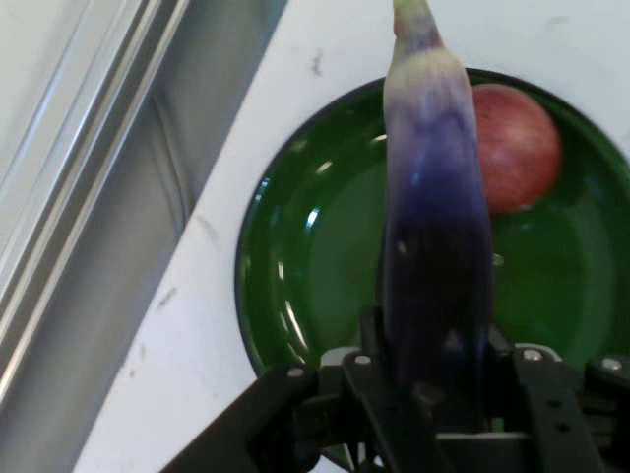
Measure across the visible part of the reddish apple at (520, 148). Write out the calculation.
Physical size: about 6.1 cm
Edges: (514, 88), (526, 206)
Apparent size = sqrt((526 - 514)^2 + (206 - 88)^2) = 119 px
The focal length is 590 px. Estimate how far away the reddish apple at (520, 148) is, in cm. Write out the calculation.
Distance = focal length * physical size / apparent size = 590 * 6.1 / 119 = 30.2 cm
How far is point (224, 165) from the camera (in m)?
0.414
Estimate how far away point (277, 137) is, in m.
0.404
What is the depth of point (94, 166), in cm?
43.1
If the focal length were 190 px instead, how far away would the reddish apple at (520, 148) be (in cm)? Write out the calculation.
Distance = focal length * physical size / apparent size = 190 * 6.1 / 119 = 9.7 cm
